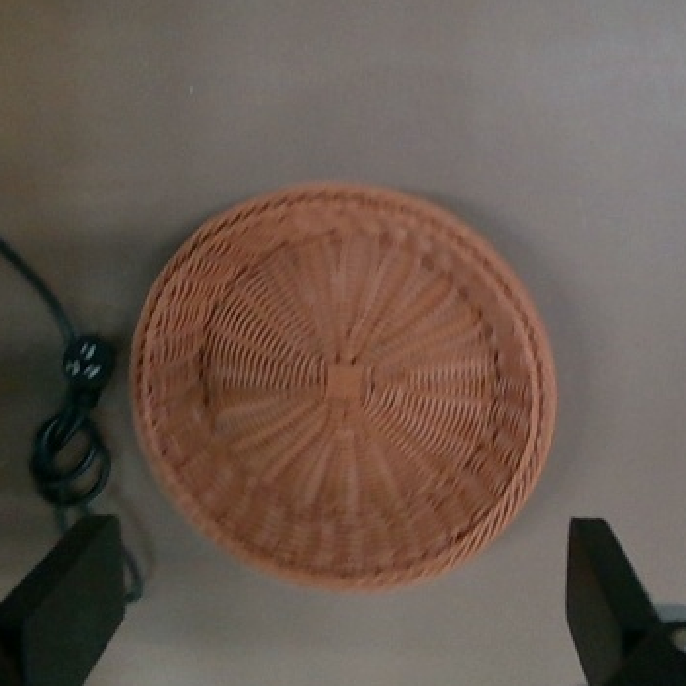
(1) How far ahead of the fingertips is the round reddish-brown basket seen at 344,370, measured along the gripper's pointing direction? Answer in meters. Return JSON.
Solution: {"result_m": 0.386}
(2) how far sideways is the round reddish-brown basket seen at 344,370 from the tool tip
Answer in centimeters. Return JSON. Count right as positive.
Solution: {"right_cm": -3.2}
